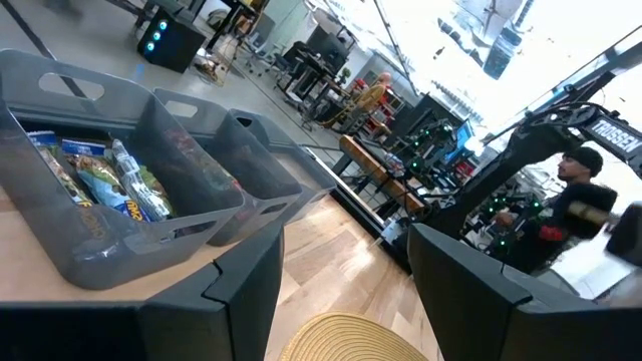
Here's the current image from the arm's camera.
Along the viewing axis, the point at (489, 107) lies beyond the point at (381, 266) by 360 centimetres.
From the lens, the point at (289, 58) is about 420 centimetres away.
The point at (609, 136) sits 49 centimetres from the camera.
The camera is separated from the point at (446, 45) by 423 centimetres.
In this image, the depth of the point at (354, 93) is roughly 413 centimetres.
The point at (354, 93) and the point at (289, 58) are 97 centimetres apart.
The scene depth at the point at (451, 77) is 432 centimetres.
